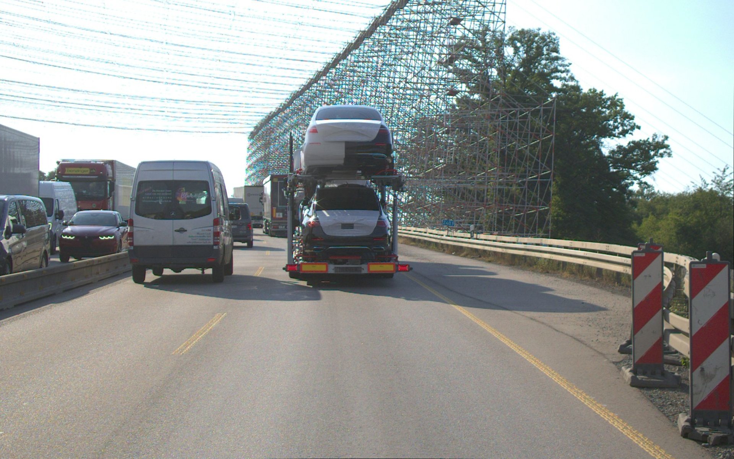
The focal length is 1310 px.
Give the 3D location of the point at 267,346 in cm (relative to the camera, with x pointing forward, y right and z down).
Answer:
(1495, -110, 138)

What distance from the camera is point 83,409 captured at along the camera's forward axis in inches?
395

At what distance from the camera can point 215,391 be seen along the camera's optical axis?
11137mm

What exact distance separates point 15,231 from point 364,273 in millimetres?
7605

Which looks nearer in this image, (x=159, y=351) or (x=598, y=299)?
(x=159, y=351)

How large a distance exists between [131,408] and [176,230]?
16955mm

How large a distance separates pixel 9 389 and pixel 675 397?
5.70 metres

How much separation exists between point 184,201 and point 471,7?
4742cm

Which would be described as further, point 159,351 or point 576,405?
point 159,351

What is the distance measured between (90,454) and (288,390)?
3.32 metres

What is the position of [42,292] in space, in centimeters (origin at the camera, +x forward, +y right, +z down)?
(2209, -543, 114)

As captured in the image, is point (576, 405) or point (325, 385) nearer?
point (576, 405)

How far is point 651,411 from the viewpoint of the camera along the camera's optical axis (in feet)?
34.2

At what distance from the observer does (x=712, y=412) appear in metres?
9.05

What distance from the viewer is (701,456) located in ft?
27.8

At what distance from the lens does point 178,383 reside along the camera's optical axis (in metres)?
11.6

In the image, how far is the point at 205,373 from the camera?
1240 cm

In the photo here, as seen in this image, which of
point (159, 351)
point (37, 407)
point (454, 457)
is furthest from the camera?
point (159, 351)

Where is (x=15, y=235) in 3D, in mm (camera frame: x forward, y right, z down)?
(24103, -6427, 199)

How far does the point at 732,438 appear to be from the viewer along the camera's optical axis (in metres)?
8.71

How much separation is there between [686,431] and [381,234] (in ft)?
55.8

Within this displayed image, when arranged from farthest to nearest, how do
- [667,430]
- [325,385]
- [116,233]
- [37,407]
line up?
1. [116,233]
2. [325,385]
3. [37,407]
4. [667,430]

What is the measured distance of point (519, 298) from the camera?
2375 cm
